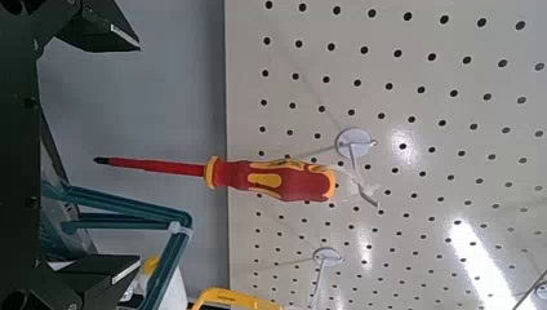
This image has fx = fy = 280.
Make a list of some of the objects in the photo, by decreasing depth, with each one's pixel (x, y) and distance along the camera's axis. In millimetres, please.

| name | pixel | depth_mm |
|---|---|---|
| white pegboard | [452, 96] | 253 |
| red yellow screwdriver | [284, 180] | 204 |

